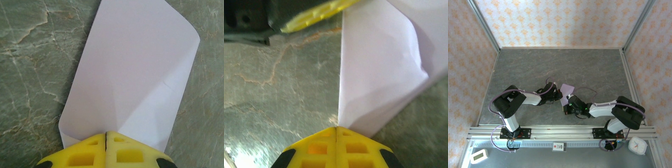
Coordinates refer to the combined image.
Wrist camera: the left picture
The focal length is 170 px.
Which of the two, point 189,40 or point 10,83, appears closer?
point 10,83

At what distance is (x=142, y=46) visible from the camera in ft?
0.37

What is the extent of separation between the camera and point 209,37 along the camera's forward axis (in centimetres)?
19.6

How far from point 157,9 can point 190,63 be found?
0.238 ft

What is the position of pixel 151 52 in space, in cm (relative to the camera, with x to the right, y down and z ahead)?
(2.8, -2.3, 11.9)

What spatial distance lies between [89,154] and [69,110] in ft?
0.07

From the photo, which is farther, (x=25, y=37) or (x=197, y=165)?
(x=197, y=165)

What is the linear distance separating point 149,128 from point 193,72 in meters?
0.09

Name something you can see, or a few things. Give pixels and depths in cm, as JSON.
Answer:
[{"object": "desk", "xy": [16, 61], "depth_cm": 6.2}]

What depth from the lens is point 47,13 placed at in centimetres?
6.8

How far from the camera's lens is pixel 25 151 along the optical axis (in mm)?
67

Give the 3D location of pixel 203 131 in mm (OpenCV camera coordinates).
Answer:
(110, 57, 204)

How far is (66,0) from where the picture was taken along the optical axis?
0.07 meters

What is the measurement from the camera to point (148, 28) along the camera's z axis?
114 millimetres

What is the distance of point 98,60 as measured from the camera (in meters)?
0.09

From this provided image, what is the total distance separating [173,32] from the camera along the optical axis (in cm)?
13.8

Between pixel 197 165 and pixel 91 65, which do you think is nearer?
pixel 91 65

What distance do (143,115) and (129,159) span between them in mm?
48
